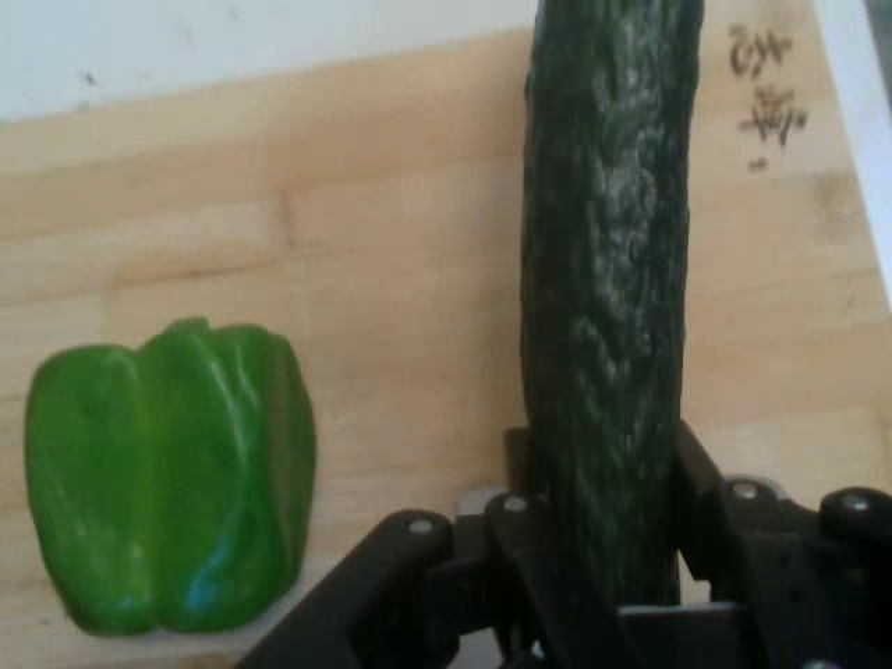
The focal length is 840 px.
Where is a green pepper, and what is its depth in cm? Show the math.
Position in the image: (172, 449)
Opposite edges: (165, 330), (177, 631)
Apparent span = sqrt((177 - 165)^2 + (631 - 330)^2) = 301 px
True span: about 7.4 cm
Distance = focal length * true span / apparent span = 840 * 7.4 / 301 = 20.7 cm
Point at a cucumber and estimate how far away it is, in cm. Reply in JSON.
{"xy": [600, 236], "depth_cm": 15.7}
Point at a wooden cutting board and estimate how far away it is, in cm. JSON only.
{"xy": [332, 205], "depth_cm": 27.7}
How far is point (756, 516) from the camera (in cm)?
13.0
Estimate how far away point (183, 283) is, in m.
0.278
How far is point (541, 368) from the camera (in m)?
0.163
